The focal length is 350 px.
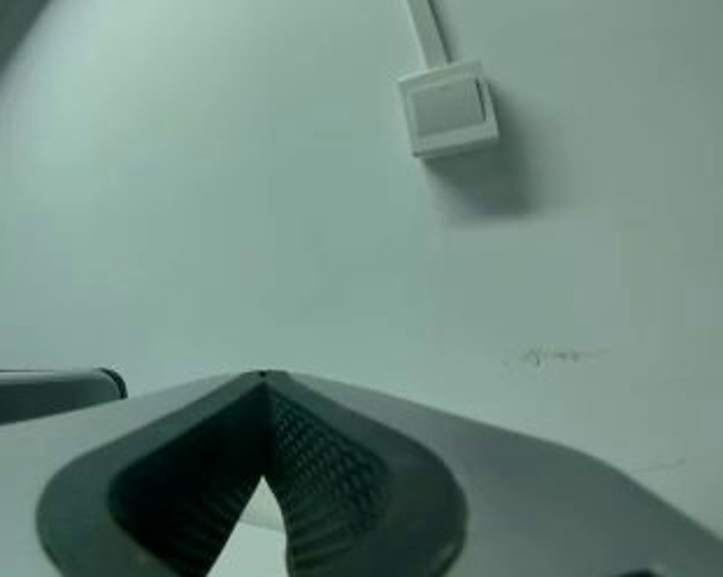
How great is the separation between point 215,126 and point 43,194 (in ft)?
2.324

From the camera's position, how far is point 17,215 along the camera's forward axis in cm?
79.6

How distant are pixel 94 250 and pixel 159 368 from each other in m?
0.311

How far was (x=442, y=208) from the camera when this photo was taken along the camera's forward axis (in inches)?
15.10

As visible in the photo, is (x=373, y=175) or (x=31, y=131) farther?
(x=31, y=131)

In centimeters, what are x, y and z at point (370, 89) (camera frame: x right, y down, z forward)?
(2.0, -23.3, 37.9)

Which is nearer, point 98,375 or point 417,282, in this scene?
point 98,375

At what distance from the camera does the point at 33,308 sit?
0.809 metres

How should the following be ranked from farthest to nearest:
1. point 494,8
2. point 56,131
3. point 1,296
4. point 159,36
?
1. point 1,296
2. point 56,131
3. point 159,36
4. point 494,8

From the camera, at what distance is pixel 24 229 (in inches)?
30.64

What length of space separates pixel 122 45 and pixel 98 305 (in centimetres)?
59.0

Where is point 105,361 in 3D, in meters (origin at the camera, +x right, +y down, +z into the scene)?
(-0.553, 0.193, 0.666)

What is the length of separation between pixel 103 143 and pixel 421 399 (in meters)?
0.756

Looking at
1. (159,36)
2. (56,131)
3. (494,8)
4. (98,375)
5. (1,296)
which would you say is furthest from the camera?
(1,296)

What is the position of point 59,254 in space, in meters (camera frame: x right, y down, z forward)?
(-0.767, -0.050, 0.696)

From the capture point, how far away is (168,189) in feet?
1.690

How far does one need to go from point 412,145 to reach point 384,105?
3.25 inches

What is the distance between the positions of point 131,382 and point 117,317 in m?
0.141

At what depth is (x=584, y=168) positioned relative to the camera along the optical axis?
1.084ft

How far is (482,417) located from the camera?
0.410 metres

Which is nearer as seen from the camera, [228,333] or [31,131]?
[228,333]

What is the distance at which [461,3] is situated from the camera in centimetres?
32.5

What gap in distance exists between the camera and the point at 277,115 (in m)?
0.424
